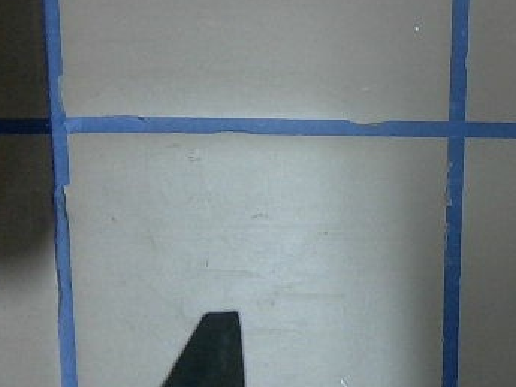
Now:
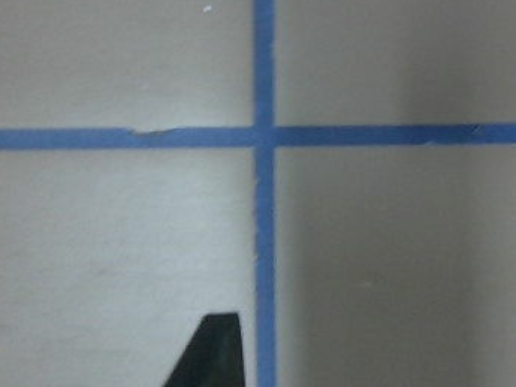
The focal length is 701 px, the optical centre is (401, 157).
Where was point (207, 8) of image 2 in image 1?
[419, 28]
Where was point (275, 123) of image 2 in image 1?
[466, 119]
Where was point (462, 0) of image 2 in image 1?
out of view
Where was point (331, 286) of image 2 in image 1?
[503, 251]
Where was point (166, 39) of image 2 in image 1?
[386, 52]
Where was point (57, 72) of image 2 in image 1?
[302, 75]
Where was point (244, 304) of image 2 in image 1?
[436, 263]
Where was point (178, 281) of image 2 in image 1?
[383, 242]
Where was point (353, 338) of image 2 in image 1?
out of view
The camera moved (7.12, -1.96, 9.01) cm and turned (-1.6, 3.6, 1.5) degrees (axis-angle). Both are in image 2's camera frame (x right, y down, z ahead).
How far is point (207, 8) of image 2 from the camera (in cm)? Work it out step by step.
In image 1: (419, 28)
Lens distortion: small
With the camera's turn undone = (419, 28) rotated by (1.6, -3.6, -1.5) degrees = (371, 8)
Disparity in x = 371 - 207 = 164 px
Pixels from centre = 371 - 401 = -30 px
Depth = (focal length × move right - pixels from centre × move ahead) / disparity = (701 × 7.12 - (-30) × 9.01) / 164 = (4991.12 - (-270.3)) / 164 = 5261.42 / 164 = 32.1 cm
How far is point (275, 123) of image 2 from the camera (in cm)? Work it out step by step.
In image 1: (466, 119)
Lens distortion: small
With the camera's turn undone = (466, 119) rotated by (1.6, -3.6, -1.5) degrees = (421, 98)
Disparity in x = 421 - 275 = 146 px
Pixels from centre = 421 - 401 = 20 px
Depth = (focal length × move right - pixels from centre × move ahead) / disparity = (701 × 7.12 - 20 × 9.01) / 146 = (4991.12 - 180.2) / 146 = 4810.92 / 146 = 33.0 cm
